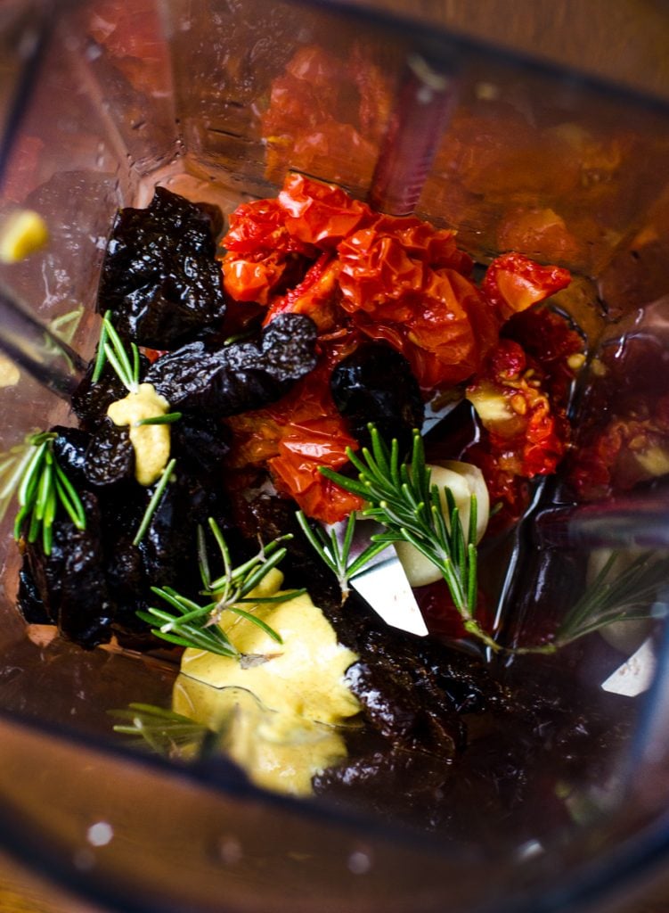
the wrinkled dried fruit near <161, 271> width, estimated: 3 cm
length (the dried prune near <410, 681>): 4 cm
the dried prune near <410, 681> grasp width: 2 cm
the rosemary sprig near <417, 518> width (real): 2 cm
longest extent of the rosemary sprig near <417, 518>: 5 cm
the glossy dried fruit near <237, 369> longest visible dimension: 3 cm
